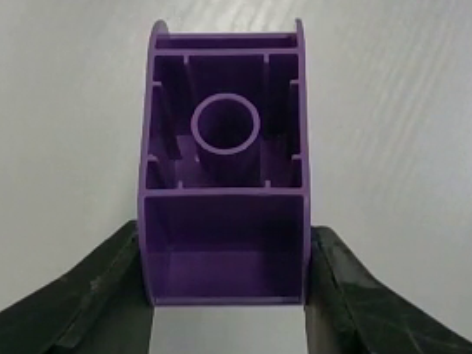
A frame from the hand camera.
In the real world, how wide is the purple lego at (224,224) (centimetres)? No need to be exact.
About 3 centimetres across.
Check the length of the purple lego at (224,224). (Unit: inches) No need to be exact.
I make the purple lego at (224,224) about 2 inches.
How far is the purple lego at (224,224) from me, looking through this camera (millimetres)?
It's about 134 millimetres away.
